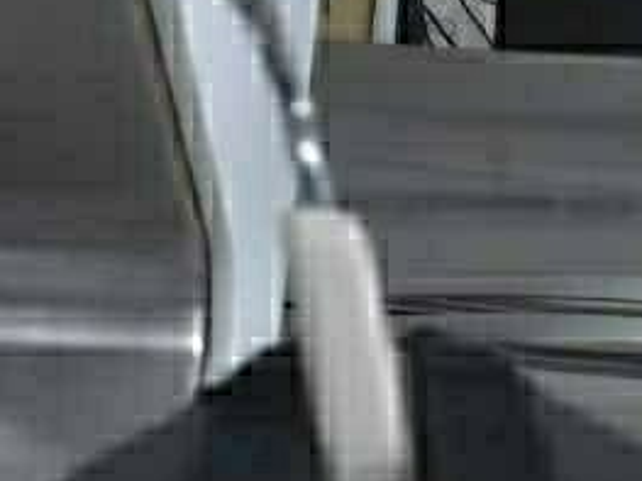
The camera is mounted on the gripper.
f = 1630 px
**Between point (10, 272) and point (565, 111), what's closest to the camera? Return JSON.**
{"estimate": "point (10, 272)"}

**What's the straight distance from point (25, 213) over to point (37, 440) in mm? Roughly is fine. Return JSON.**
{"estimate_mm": 83}

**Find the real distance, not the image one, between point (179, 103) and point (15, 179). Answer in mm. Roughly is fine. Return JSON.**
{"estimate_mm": 67}

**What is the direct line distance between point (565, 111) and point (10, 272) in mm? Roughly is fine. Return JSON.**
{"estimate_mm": 1255}

